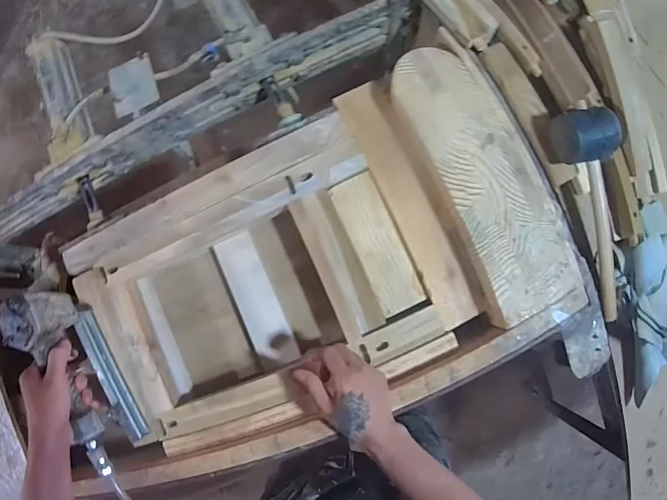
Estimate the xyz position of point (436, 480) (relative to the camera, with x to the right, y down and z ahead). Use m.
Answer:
(0.125, 0.243, 0.429)

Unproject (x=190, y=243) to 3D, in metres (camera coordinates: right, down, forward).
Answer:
(-0.207, -0.009, 0.625)

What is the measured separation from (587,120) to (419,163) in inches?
9.92

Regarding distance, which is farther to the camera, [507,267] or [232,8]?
[232,8]

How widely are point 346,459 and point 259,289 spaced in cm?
28.5

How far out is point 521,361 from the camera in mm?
1277

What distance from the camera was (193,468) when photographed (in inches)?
21.47

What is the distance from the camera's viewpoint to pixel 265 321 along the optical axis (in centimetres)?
65.3

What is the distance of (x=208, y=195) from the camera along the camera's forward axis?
0.621 metres

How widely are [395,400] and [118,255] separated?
455 mm

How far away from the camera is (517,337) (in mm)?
556

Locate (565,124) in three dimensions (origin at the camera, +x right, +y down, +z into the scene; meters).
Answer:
(0.309, -0.149, 0.504)

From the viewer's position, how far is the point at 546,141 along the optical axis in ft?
1.836

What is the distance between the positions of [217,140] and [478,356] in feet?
3.862

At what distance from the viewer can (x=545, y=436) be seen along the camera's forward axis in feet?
4.276

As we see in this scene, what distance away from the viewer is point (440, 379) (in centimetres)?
56.3

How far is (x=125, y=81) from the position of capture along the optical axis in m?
0.627

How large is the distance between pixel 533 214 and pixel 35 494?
680 millimetres

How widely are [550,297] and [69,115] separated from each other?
0.816 m
